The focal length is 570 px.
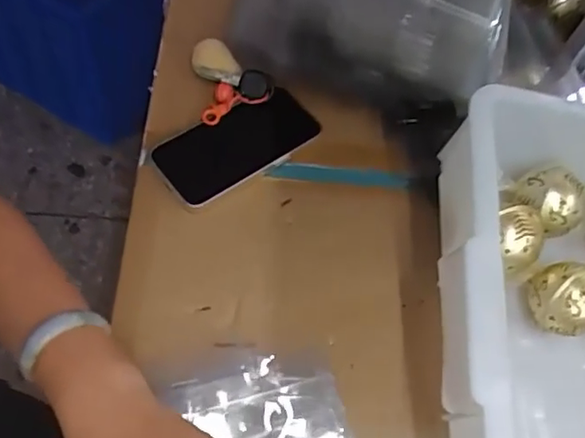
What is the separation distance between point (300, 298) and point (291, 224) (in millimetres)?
63

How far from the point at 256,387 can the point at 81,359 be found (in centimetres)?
12.1

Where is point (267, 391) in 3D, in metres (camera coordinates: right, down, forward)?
(-0.018, 0.122, 0.403)

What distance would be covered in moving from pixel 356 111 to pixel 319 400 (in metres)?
0.258

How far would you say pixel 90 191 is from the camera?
131.3cm

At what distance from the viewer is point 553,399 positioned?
1.380ft

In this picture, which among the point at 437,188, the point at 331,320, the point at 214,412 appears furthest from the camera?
the point at 437,188

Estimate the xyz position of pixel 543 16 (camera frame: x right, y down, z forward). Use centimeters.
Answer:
(27.7, -22.3, 62.9)

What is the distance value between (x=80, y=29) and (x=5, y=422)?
2.922 feet

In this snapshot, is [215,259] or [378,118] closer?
[215,259]

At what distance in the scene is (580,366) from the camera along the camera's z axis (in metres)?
0.439

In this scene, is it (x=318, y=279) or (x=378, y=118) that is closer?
(x=318, y=279)

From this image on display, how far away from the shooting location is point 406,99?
0.495m

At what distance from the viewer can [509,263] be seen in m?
0.423

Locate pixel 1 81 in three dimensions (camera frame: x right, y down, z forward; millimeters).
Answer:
(-713, -337, 1403)

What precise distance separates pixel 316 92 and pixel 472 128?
15.9 cm

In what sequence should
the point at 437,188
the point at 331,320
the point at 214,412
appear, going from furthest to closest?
the point at 437,188 > the point at 331,320 > the point at 214,412

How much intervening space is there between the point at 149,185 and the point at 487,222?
0.894ft

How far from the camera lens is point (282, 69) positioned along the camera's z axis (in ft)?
1.685

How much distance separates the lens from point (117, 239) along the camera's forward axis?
1.297 metres

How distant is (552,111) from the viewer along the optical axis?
1.341 feet

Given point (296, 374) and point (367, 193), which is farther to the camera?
point (367, 193)

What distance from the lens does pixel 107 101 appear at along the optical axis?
4.180ft
